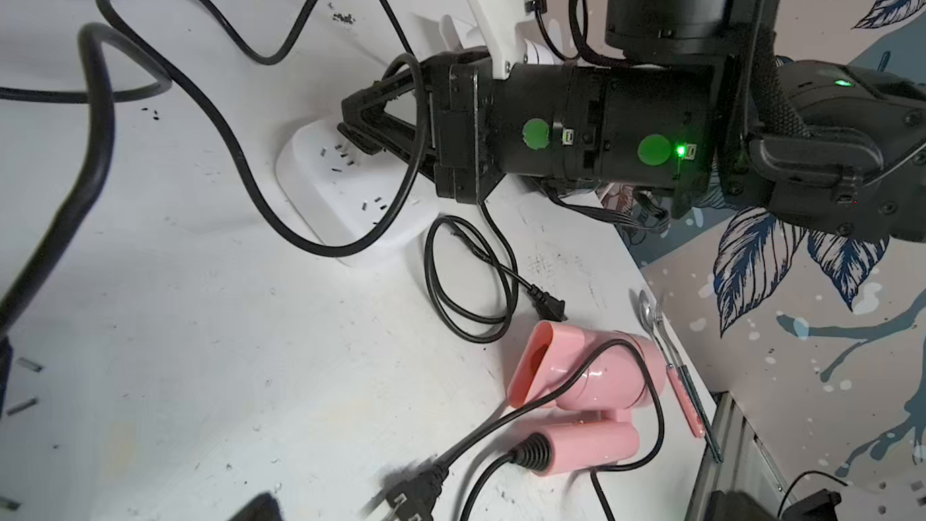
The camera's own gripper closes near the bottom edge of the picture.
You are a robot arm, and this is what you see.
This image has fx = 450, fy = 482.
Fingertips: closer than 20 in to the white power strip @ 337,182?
Yep.

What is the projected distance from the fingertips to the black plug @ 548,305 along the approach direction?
Approx. 12.0 in.

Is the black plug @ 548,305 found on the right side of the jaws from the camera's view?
Yep.

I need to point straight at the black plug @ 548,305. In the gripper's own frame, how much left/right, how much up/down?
Right: 1.9 in and down: 5.8 in.

